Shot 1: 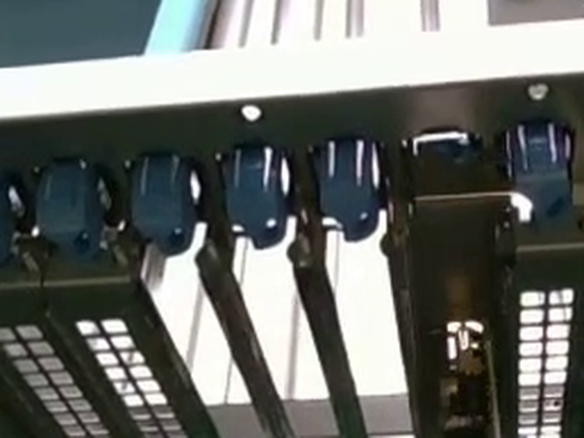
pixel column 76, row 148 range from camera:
0.20 meters
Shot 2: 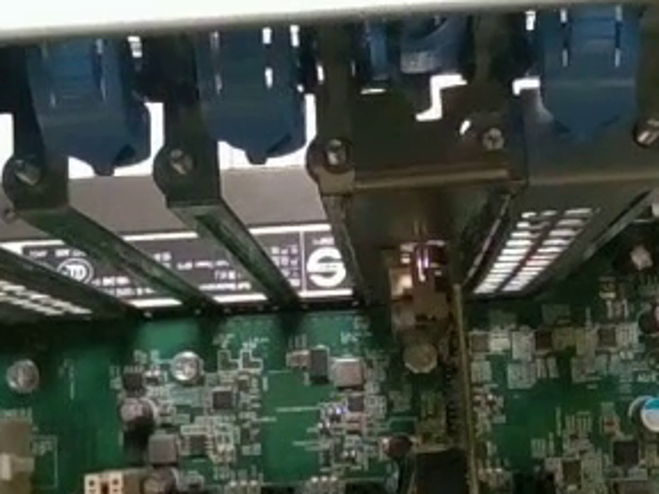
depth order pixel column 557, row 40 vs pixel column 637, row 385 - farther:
Pixel column 637, row 385
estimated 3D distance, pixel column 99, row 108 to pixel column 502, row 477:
0.15 meters
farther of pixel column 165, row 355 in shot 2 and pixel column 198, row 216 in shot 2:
Pixel column 165, row 355 in shot 2
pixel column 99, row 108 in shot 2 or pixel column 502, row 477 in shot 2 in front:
Pixel column 99, row 108 in shot 2
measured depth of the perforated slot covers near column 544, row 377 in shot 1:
0.22 meters
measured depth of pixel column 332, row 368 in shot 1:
0.22 meters
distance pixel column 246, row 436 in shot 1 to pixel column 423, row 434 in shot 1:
0.07 meters
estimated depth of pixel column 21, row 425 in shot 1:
0.24 meters
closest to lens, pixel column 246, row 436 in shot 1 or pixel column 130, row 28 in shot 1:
Pixel column 246, row 436 in shot 1
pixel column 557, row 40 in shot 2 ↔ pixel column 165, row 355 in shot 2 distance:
0.15 meters
